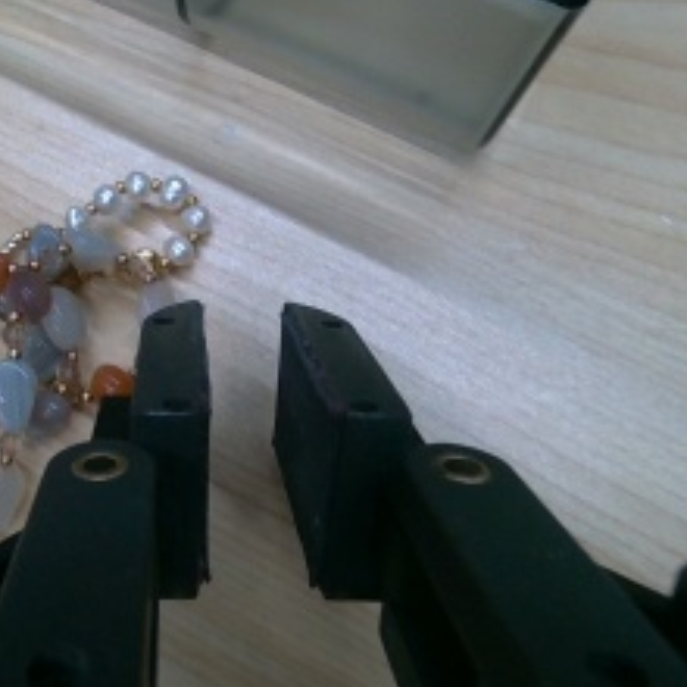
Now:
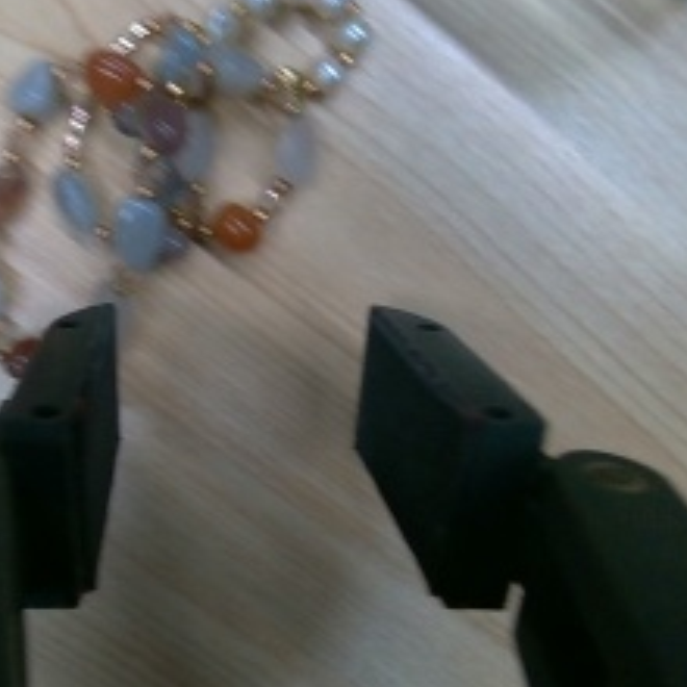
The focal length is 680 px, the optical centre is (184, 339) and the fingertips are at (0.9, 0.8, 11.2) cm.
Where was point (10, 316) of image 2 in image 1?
out of view
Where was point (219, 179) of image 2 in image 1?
[95, 350]
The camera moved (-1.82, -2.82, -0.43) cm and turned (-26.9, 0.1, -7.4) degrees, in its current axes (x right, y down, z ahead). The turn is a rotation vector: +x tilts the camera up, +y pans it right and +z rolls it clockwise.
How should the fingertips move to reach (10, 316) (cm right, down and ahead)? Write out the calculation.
Same point in image 1: out of view, so can't triangulate
Estimated depth ≈ 11.8 cm
Right of the camera = (x - centre x) × depth / focal length = (10 - 184) × 11.8 / 680 = -3.0 cm
Down from the camera = (y - centre y) × depth / focal length = (316 - 339) × 11.8 / 680 = -0.4 cm
From the fingertips = (right, down, depth) - fingertips = (-3.0, -0.4, 11.8) - (0.9, 0.8, 11.2) = (-3.9, -1.2, 0.6) cm
If I closed now, would that point be between the fingertips? maybe
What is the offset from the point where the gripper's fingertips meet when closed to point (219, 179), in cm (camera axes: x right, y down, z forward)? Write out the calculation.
Same point in image 1: (95, 350)
Lens distortion: small
With the camera's turn undone = (95, 350) rotated by (26.9, -0.1, 7.4) degrees = (105, -5)
Disparity in y = -5 - 179 = -184 px
Pixels from centre = -5 - 339 = -344 px
Depth = (focal length × move down - pixels from centre × move ahead) / disparity = (680 × (-2.82) - (-344) × (-0.43)) / (-184) = (-1917.6 - 147.92) / (-184) = -2065.52 / (-184) = 11.2 cm
Right of the camera = (x - centre x) × depth / focal length = (219 - 184) × 11.2 / 680 = 0.6 cm
Down from the camera = (y - centre y) × depth / focal length = (179 - 339) × 11.2 / 680 = -2.6 cm
From the fingertips = (right, down, depth) - fingertips = (0.6, -2.6, 11.2) - (0.9, 0.8, 11.2) = (-0.3, -3.4, 0.0) cm
If I closed now, would that point be between the fingertips? no
